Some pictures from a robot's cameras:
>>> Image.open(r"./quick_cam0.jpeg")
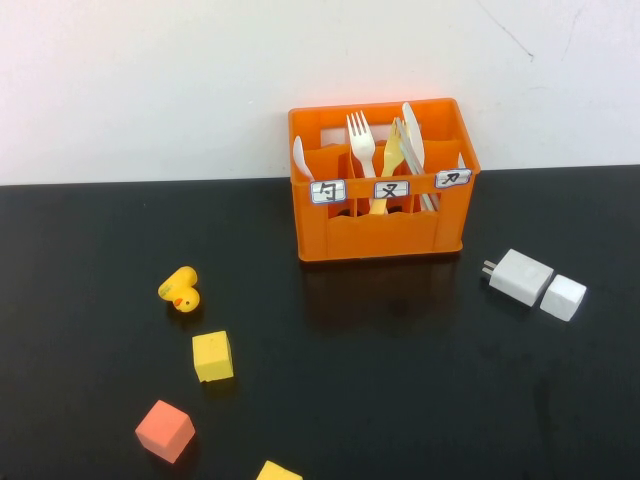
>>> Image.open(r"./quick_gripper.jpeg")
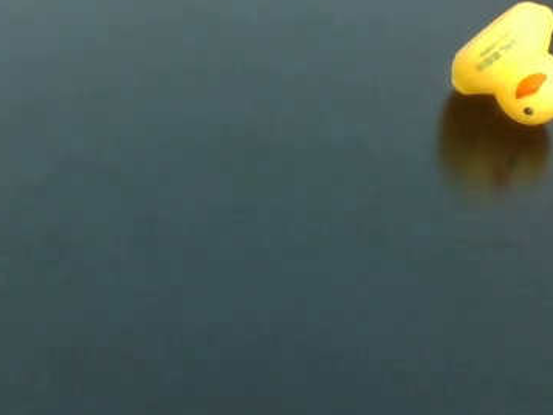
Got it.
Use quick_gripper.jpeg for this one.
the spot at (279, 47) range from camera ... 43 cm
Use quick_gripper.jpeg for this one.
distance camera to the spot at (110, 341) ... 29 cm
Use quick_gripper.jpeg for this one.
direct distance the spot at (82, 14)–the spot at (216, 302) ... 20 cm
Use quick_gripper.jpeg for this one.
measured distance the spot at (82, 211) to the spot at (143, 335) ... 6 cm
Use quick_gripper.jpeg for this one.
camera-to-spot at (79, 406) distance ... 27 cm
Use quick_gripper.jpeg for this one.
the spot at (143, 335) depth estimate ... 29 cm
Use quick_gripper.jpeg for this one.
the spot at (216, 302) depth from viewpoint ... 30 cm
